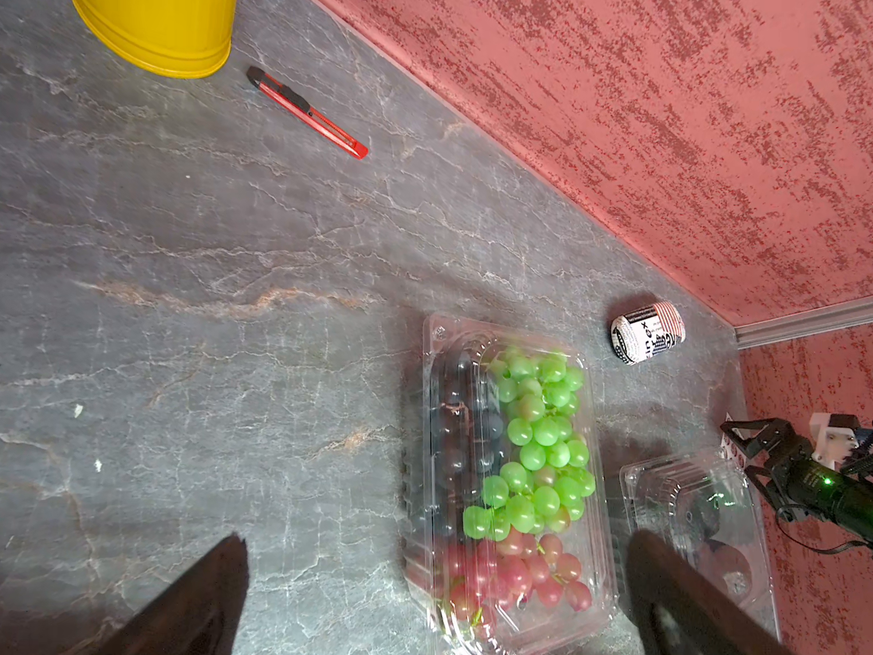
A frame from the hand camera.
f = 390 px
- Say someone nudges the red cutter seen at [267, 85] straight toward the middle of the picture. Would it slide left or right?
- right
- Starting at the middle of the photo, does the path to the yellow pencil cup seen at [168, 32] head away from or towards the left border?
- towards
